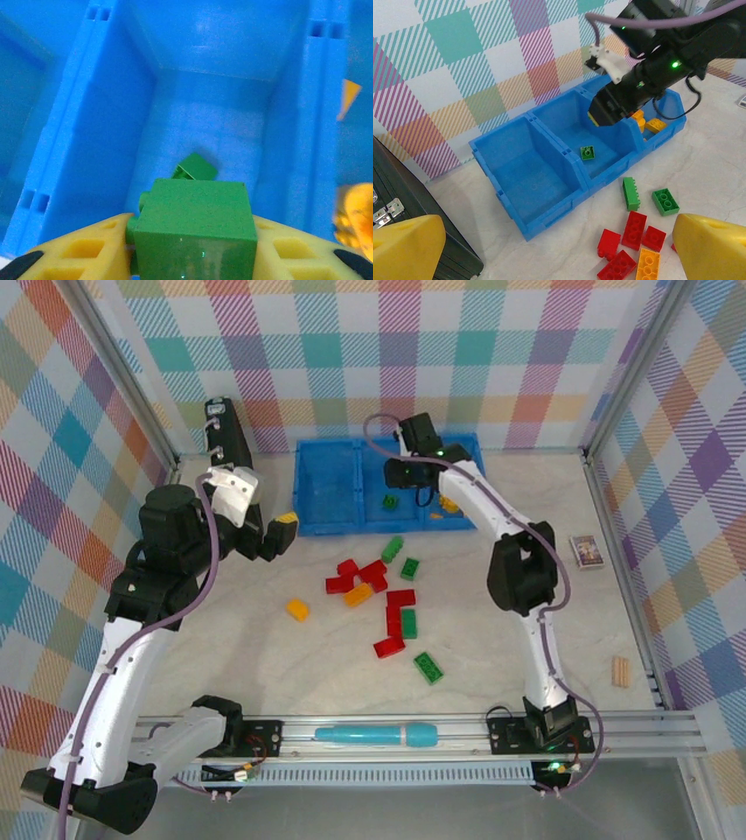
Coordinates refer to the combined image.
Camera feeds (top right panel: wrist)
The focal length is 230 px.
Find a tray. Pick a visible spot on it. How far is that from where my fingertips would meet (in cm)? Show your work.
Where the fingertips would meet: at (558, 227), depth ~ 9.3 cm
Tray: at (549, 218), depth ~ 43.5 cm
Forward = object depth - fingertip depth = 43.5 - 9.3 = 34.2 cm
Right of the fingertips ~ -1.5 cm
Down from the fingertips ~ 11.4 cm
Straight-line distance = sqrt(forward**2 + right**2 + down**2) = sqrt(34.2**2 + (-1.5)**2 + 11.4**2) = 36.1 cm
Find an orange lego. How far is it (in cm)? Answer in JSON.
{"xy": [648, 265], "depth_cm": 37.8}
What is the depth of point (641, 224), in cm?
42.4
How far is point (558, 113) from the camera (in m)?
0.608
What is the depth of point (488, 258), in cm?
44.3
